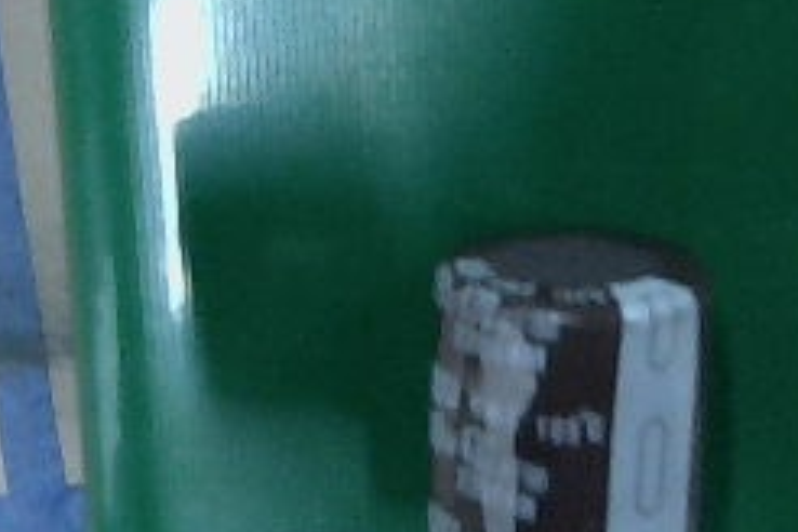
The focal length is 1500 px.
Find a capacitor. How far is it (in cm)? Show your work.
Pixel: (569, 348)
Endpoints: (431, 492), (694, 502)
Apparent span = sqrt((694 - 431)^2 + (502 - 492)^2) = 263 px
Physical span: about 3.2 cm
Depth = focal length * physical span / apparent span = 1500 * 3.2 / 263 = 18.3 cm
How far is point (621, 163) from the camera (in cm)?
18.1
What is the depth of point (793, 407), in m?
0.19
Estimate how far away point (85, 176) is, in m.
0.18
